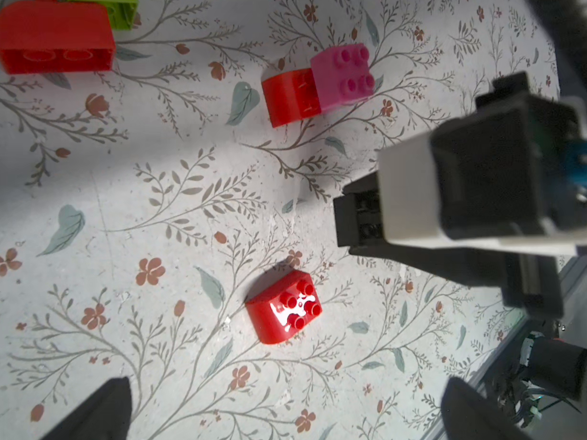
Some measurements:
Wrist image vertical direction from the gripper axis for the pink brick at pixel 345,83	Up.
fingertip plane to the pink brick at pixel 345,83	5.7 inches.
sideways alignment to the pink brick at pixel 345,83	1.5 inches to the right.
